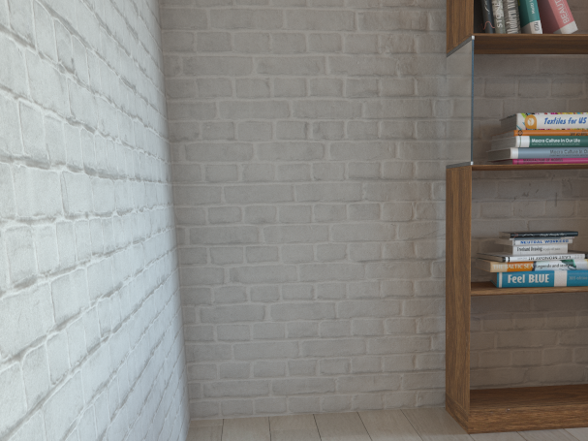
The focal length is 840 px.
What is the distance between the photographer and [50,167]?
1.27 metres

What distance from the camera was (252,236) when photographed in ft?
10.7

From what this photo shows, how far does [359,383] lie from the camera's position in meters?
3.29

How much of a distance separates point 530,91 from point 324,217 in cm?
90

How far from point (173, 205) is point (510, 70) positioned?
134cm

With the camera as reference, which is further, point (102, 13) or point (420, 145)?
point (420, 145)

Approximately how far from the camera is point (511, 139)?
2975 mm

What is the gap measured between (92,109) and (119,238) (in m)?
0.30

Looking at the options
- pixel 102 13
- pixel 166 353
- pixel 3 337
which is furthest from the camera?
pixel 166 353

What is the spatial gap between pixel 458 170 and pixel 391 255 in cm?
44

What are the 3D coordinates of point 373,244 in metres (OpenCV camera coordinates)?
(0.30, 0.09, 3.28)

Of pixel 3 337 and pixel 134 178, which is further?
pixel 134 178

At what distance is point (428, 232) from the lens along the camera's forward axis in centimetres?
329

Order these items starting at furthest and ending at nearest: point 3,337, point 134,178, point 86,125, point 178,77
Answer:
point 178,77 → point 134,178 → point 86,125 → point 3,337

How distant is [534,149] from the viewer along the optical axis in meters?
2.94

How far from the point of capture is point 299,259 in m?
3.27

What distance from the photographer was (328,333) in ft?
10.8

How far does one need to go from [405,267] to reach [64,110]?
2.07m

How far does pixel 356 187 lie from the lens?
327 cm

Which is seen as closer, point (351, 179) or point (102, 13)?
point (102, 13)

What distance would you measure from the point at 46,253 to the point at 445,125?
2315 millimetres

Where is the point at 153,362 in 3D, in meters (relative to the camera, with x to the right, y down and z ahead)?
(-0.37, 0.37, 2.24)

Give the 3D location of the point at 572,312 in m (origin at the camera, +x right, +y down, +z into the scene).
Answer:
(1.11, 0.35, 3.33)
